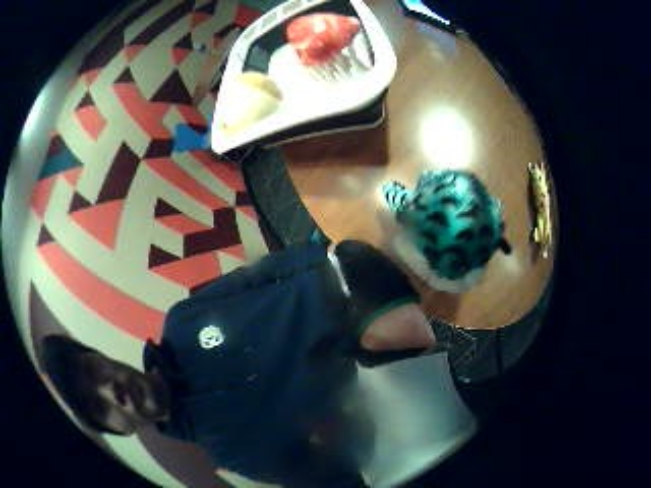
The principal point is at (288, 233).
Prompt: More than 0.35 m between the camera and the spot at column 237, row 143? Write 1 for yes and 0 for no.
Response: 0

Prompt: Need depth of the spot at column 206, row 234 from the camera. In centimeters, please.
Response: Estimated at 148.8 cm.

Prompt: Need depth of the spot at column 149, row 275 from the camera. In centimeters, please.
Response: Maybe 89.7 cm.

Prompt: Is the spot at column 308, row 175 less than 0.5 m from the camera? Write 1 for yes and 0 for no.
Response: 1

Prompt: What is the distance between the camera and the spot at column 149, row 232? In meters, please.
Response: Close to 1.075 m.

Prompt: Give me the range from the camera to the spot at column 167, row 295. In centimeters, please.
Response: Estimated at 91.0 cm.

